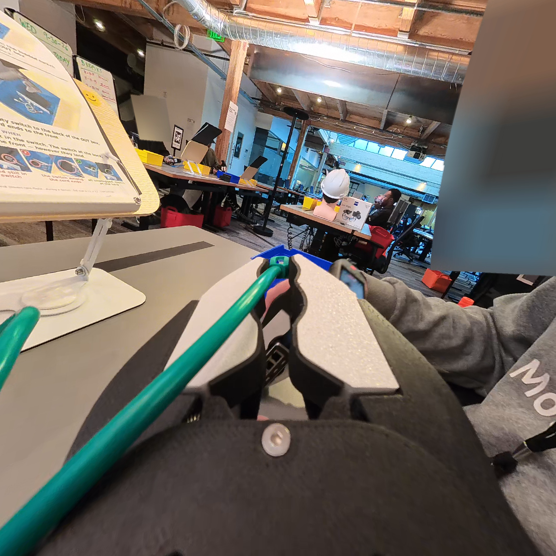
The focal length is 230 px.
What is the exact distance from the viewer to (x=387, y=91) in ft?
11.741

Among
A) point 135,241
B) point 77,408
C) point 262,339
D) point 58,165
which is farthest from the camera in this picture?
point 135,241

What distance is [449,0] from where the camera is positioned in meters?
2.792

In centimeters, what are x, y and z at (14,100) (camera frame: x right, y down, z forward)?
(-32.8, -22.1, 29.0)

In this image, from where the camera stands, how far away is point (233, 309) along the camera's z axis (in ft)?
0.247

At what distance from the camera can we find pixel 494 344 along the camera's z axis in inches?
12.73

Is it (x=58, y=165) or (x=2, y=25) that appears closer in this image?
(x=58, y=165)

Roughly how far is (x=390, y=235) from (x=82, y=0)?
7.114 m

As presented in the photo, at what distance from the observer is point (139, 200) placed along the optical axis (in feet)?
1.243

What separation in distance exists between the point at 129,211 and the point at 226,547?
439 millimetres

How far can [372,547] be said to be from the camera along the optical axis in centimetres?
3.7

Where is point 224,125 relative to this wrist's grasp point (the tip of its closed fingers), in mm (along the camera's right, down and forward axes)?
(-967, -2739, 4056)

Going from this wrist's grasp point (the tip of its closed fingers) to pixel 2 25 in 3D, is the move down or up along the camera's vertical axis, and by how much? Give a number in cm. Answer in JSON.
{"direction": "up", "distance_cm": 34.3}

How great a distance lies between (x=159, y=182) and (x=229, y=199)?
1.390 m

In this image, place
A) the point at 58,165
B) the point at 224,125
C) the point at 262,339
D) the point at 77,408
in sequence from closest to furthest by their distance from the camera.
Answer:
the point at 262,339 → the point at 77,408 → the point at 58,165 → the point at 224,125

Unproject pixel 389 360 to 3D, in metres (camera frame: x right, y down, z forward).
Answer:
(0.033, 0.025, 0.070)

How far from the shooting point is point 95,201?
312 millimetres

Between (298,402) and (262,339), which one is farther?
(298,402)

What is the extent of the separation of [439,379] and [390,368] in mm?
13

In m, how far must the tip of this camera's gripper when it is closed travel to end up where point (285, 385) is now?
0.270

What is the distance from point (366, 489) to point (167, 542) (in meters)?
0.034

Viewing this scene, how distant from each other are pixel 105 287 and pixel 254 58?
5301 millimetres

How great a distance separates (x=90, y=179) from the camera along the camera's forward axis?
1.096 ft

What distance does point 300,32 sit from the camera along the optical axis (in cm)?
316.8

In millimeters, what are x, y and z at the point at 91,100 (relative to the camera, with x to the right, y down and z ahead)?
(-314, -298, 392)

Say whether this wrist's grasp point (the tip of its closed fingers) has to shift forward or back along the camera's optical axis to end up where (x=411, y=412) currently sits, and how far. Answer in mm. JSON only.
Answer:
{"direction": "back", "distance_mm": 85}

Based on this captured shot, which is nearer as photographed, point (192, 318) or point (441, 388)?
point (441, 388)
